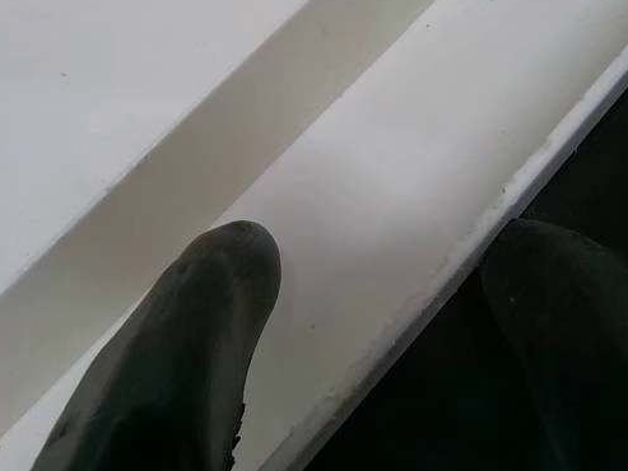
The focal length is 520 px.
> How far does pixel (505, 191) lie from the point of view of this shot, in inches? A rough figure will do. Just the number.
4
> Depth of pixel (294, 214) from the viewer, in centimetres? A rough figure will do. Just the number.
13
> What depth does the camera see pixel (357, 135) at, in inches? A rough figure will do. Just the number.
5
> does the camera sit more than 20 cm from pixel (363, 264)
Nope.
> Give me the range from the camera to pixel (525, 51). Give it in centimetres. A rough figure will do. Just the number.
13
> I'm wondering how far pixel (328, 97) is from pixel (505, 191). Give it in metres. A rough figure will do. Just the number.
0.06
